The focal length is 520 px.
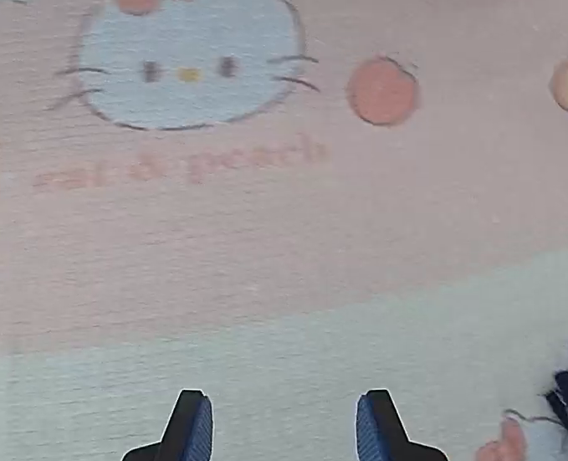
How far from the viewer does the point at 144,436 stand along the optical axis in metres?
0.27

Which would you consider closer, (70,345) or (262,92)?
(70,345)

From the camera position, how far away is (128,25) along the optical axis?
14.11 inches

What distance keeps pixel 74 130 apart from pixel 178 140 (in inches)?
3.32

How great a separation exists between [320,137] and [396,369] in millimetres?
199

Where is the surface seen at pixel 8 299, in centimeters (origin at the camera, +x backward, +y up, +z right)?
(-30.2, -4.2, -18.1)

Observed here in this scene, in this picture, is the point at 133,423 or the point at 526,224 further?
the point at 526,224

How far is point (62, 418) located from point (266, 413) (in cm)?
12.0

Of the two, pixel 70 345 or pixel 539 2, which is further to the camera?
pixel 539 2

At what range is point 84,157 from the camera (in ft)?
1.23

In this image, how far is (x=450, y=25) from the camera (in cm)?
41.4

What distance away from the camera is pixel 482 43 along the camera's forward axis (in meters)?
0.43

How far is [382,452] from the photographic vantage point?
95mm

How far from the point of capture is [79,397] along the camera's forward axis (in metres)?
0.27

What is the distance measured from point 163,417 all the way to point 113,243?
0.13m

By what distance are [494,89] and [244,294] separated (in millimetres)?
307

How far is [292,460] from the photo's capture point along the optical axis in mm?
270

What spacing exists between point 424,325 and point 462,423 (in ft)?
0.23

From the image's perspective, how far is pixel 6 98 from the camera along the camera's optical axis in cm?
35.7

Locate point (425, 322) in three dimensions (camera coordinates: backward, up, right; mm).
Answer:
(-336, -61, 96)

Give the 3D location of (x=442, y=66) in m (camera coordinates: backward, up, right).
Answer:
(-0.434, 0.149, 0.141)
